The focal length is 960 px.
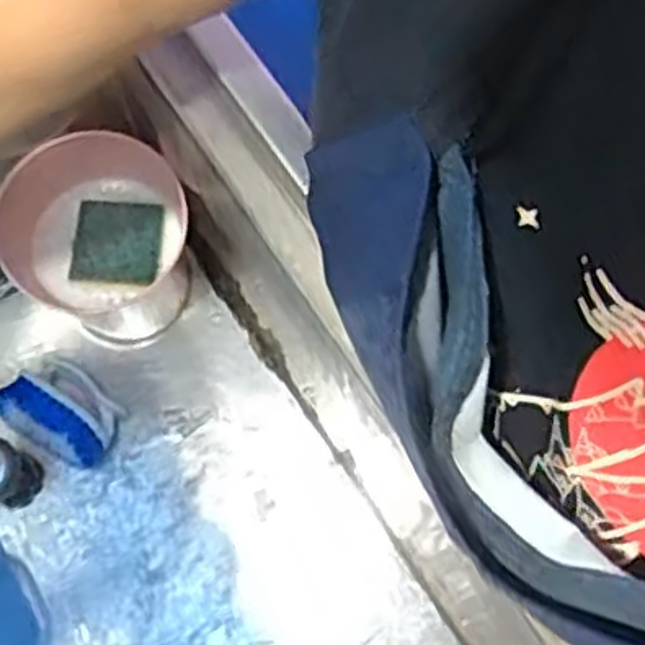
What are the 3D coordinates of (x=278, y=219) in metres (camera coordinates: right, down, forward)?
(-0.025, -0.059, 0.551)

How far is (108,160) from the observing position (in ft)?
2.733

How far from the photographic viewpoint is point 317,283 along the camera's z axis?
54.1 cm

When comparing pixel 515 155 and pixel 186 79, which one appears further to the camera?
pixel 186 79

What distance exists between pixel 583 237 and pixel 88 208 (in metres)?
0.637

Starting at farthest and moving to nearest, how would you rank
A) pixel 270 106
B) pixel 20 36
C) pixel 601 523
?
pixel 270 106 > pixel 20 36 > pixel 601 523

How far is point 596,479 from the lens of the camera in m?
0.301

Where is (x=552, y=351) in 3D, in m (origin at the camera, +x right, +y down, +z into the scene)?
(0.071, 0.009, 0.301)

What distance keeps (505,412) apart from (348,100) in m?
0.118

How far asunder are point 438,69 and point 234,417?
0.691m

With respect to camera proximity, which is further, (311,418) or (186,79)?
(311,418)

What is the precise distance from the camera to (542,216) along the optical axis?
28.1 cm

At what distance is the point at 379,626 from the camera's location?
885mm

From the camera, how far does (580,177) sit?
0.262m

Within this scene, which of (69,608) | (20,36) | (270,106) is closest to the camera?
(20,36)

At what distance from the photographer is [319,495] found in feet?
2.992

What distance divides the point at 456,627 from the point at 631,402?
0.652 metres

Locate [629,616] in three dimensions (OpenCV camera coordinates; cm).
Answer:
(7.9, 7.5, 25.2)

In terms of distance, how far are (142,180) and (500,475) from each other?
59.7 centimetres

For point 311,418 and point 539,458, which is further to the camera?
point 311,418

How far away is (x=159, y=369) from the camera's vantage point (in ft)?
3.097

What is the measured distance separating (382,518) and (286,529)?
9.0 centimetres

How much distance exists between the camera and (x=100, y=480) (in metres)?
0.906
